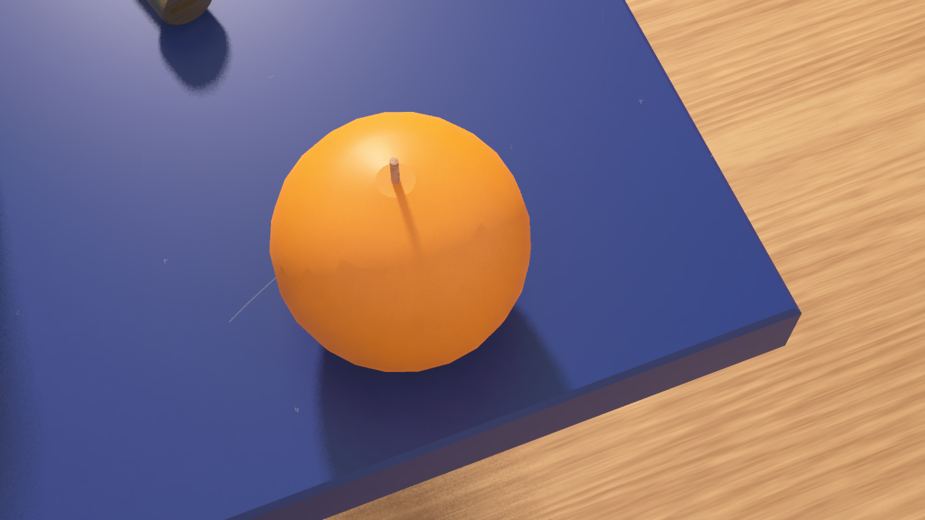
How far does pixel (222, 2) lie from the point of view of this shot? No need to be exact. Around 0.50 meters.
What distance is there between pixel (438, 139) and pixel (50, 146)? No need to be exact. I'd say 0.16 meters.
What is the depth separation between pixel (438, 139) and pixel (50, 146), the farther of the two? No need to be exact. by 0.08 meters
What is the distance between the camera and pixel (314, 310)? No need to be exact. Estimated at 0.39 meters.
